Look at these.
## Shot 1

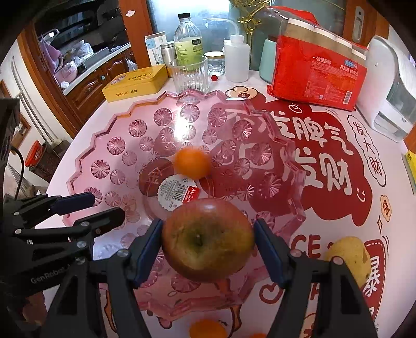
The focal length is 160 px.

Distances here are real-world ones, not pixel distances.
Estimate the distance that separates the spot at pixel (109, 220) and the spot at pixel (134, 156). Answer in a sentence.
That's roughly 12.9 cm.
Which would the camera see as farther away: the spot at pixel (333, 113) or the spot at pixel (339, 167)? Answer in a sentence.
My answer is the spot at pixel (333, 113).
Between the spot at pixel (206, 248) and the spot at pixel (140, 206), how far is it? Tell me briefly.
Just about 14.5 cm.
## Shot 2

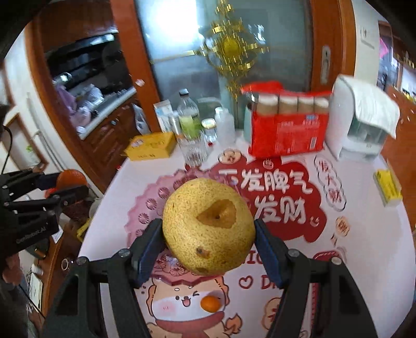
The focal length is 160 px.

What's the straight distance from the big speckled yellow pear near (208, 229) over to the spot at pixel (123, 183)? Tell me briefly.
Somewhere around 51.9 cm.
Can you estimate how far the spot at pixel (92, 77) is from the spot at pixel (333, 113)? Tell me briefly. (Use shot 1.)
Just about 152.3 cm.
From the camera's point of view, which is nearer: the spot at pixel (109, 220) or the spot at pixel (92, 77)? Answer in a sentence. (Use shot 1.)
The spot at pixel (109, 220) is in front.
